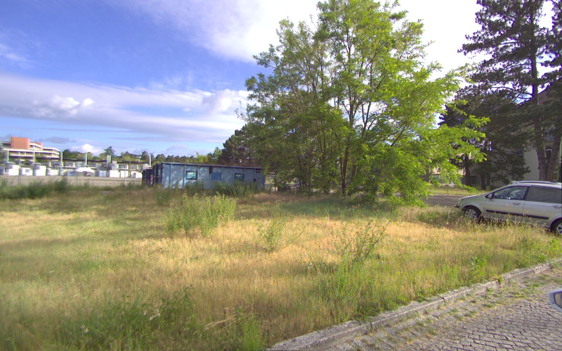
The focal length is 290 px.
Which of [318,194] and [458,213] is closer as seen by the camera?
[458,213]

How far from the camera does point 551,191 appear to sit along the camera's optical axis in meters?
8.49

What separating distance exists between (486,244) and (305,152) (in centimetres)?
1210

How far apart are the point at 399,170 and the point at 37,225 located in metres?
11.0

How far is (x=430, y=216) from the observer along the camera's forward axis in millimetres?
9781

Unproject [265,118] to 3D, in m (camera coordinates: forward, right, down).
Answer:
(14.50, -0.91, -2.87)

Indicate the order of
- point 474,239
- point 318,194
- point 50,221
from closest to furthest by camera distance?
point 474,239 → point 50,221 → point 318,194

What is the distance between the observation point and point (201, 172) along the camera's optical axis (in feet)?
55.5

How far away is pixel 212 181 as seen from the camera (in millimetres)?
17254

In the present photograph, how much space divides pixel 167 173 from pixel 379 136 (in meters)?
11.3

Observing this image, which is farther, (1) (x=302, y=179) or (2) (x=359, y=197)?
(1) (x=302, y=179)

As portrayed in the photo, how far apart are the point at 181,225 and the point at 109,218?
3357mm

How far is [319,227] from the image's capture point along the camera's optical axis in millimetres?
8382

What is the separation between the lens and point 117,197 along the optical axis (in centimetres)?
1276

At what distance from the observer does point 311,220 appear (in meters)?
8.82

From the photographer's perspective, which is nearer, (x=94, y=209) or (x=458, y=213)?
(x=458, y=213)

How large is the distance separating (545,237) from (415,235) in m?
3.09

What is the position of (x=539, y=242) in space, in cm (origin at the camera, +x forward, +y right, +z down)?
(666, 594, 144)

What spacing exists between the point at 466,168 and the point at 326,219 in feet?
183

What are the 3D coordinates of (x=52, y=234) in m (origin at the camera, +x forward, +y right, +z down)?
(6.49, -5.19, 1.23)

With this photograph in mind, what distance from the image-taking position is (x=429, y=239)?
715 centimetres

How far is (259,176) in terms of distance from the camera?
62.5 feet

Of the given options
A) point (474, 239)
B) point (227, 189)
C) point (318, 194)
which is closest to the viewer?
point (474, 239)
